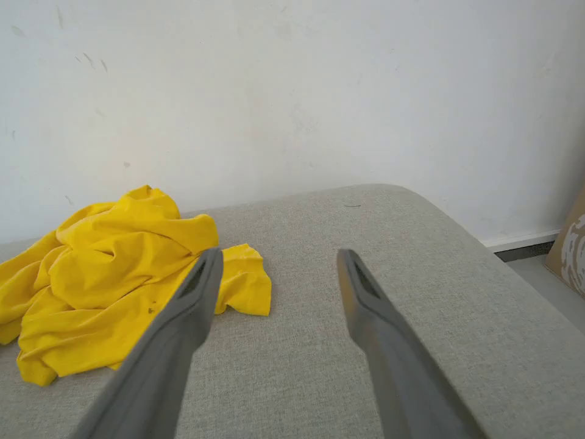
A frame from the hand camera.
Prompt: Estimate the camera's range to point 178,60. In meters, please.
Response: 0.42 meters

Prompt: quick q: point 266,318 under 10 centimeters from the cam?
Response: no

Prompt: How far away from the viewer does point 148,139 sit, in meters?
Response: 0.48 meters

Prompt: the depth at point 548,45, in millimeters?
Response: 497 millimeters

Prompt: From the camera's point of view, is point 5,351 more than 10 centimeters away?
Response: yes

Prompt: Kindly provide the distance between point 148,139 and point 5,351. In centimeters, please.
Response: 35 centimeters

